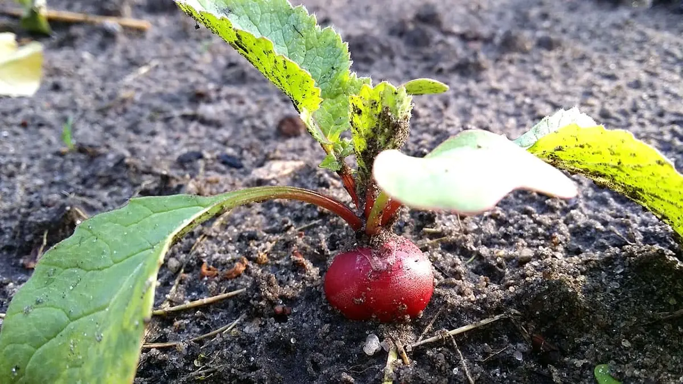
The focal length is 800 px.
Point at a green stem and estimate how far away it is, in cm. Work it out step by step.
Location: (301, 197)
Endpoints: (229, 193), (359, 218)
Size in pixels = √((359 − 229)² + (218 − 193)²) = 132 px
Actual size ≈ 3.0 cm
Depth = focal length × actual size / size in pixels = 800 × 3.0 / 132 = 18.2 cm
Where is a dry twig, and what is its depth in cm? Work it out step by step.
Location: (199, 337)
Endpoints: (142, 346), (246, 316)
Size in pixels = √((246 − 142)² + (346 − 316)²) = 108 px
Actual size ≈ 2.5 cm
Depth = focal length × actual size / size in pixels = 800 × 2.5 / 108 = 18.5 cm
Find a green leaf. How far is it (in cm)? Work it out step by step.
Location: (467, 173)
Endpoints: (374, 176), (570, 179)
Size in pixels = √((570 − 374)² + (179 − 176)²) = 196 px
Actual size ≈ 3.3 cm
Depth = focal length × actual size / size in pixels = 800 × 3.3 / 196 = 13.5 cm
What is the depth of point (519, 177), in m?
0.136
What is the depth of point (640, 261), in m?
0.183
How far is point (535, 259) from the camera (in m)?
0.192
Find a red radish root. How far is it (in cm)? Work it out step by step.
Location: (380, 281)
Endpoints: (324, 288), (432, 274)
Size in pixels = √((432 − 324)² + (288 − 274)²) = 109 px
Actual size ≈ 2.3 cm
Depth = focal length × actual size / size in pixels = 800 × 2.3 / 109 = 16.9 cm
